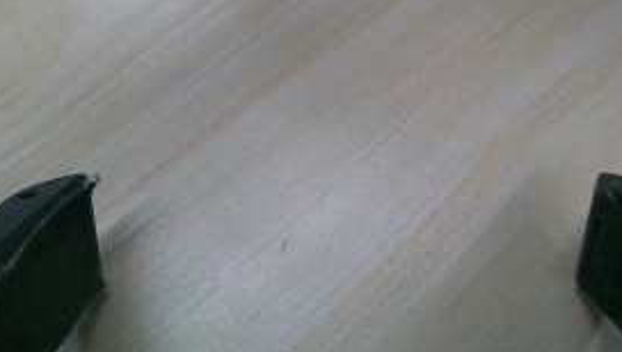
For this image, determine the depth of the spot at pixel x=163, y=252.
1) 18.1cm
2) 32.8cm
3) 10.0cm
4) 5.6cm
3
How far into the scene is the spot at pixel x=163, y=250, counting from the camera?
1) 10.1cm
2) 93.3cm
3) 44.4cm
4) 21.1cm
1
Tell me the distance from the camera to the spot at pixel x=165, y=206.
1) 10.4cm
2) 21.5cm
1
